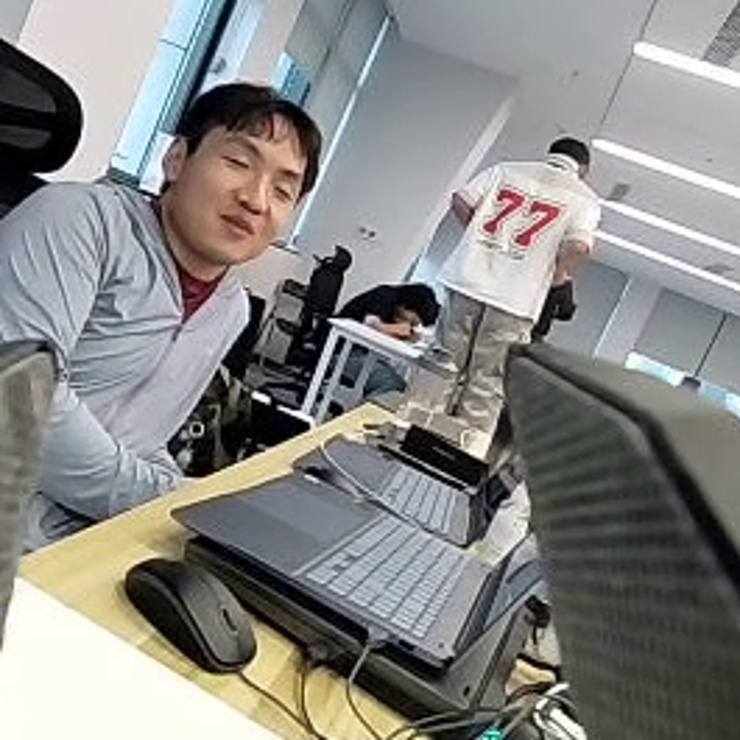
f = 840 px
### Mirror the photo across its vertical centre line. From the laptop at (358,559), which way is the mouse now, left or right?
Right

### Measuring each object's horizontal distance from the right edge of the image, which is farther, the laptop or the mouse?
The mouse

